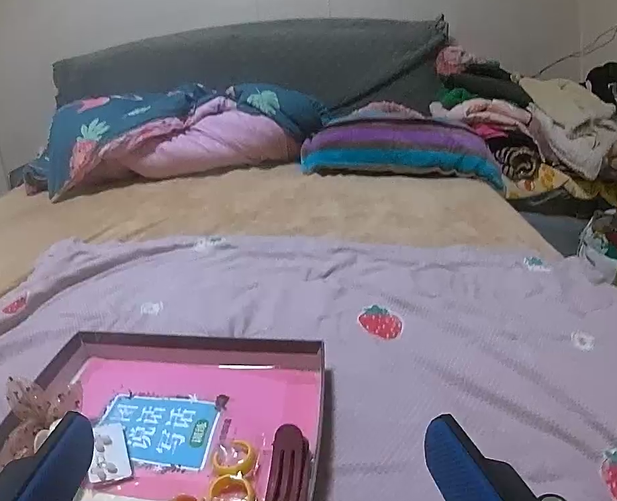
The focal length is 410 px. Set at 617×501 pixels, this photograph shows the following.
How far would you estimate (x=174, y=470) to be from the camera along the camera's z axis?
30.9 centimetres

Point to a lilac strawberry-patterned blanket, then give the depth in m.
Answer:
(464, 374), 0.407 m

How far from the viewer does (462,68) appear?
176.0 cm

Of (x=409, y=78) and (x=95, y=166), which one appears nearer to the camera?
(x=95, y=166)

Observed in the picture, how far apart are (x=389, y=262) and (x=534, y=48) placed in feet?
6.68

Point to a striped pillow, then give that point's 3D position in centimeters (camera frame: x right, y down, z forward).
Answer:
[397, 149], at (26.9, -30.4, 119.2)

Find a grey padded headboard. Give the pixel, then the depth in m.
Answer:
[250, 55], 1.948 m

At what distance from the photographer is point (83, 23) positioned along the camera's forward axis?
199.6 centimetres

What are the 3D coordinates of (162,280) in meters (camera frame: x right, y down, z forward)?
(-0.229, 0.044, 0.622)

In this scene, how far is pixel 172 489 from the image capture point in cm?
28.9

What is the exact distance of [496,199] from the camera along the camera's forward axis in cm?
102.2

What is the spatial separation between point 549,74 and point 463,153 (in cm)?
131.3

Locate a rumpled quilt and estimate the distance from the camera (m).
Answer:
[182, 135], 1.320 m

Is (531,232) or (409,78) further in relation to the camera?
(409,78)

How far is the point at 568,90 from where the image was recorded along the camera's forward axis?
5.056ft

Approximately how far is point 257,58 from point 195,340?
1.87 metres

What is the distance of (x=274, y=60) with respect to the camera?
6.389ft

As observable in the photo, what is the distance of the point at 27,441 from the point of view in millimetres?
294

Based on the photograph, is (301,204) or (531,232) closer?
(531,232)

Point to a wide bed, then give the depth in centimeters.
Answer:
(196, 206), 102.9 centimeters

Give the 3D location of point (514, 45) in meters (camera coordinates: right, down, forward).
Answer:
(1.158, -1.158, 1.876)
